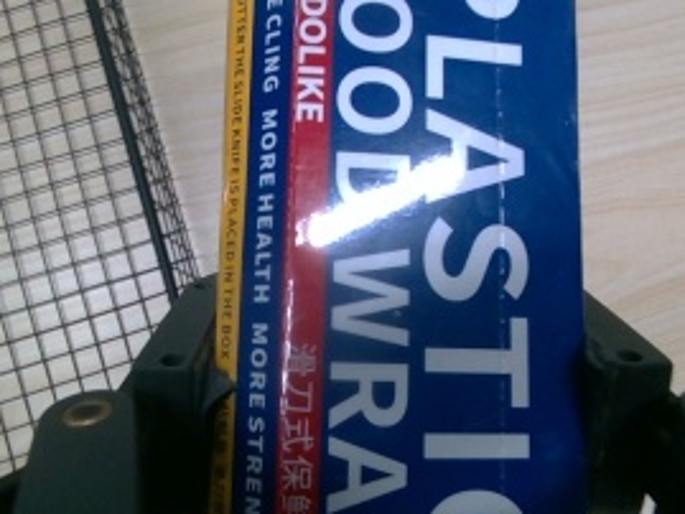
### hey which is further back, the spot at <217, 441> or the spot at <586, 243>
the spot at <586, 243>

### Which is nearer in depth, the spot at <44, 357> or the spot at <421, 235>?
the spot at <421, 235>

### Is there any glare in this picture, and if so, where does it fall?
Yes, on the shiny printed packaging

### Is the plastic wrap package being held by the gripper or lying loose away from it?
It is positioned between the gripper's two dark jaws.

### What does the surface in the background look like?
Pale, light wood-grain surface

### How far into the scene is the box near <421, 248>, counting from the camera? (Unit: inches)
3.0 inches

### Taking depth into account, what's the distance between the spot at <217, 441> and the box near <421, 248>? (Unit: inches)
1.5 inches

